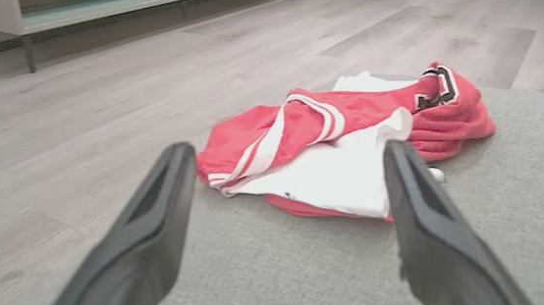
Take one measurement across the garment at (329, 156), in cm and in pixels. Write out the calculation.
Physical size ≈ 22.0 cm
Edge pixels: (211, 185), (489, 117)
Size in the image = √((489 - 211)² + (185 - 117)²) = 286 px
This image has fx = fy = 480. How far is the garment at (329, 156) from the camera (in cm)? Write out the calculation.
Depth = focal length · physical size / size in the image = 480 · 22.0 / 286 = 36.9 cm
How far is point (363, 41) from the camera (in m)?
2.091
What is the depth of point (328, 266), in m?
0.272
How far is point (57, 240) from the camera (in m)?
0.863
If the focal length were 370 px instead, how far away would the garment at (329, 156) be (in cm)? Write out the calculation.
Depth = focal length · physical size / size in the image = 370 · 22.0 / 286 = 28.5 cm
